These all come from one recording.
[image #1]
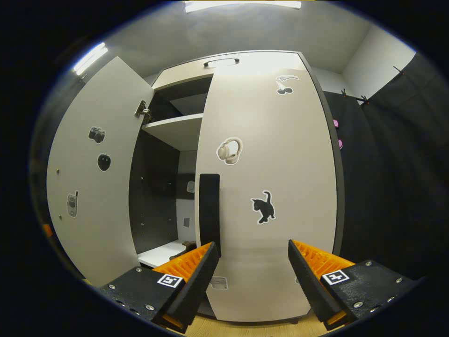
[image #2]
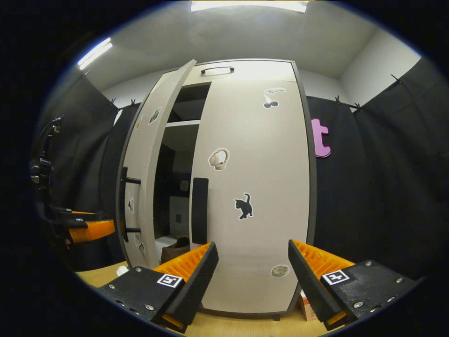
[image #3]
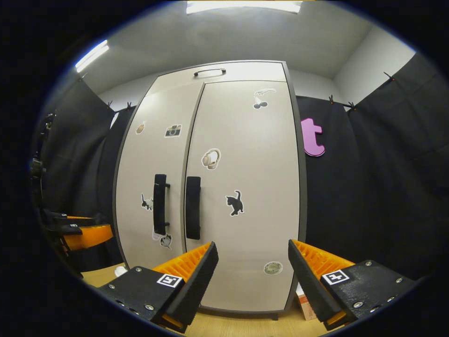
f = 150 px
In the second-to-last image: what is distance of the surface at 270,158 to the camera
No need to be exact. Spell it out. Thirty-one centimetres
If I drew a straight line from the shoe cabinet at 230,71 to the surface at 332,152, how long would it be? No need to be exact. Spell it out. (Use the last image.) Seventy-nine centimetres
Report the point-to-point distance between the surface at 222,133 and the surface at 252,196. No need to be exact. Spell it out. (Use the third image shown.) Eighteen centimetres
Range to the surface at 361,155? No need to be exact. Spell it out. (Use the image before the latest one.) Sixty-six centimetres
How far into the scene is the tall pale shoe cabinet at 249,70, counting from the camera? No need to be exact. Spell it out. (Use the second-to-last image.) Thirty-nine centimetres
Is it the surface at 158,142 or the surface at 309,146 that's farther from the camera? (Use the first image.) The surface at 158,142
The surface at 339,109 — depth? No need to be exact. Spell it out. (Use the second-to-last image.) Eighty centimetres
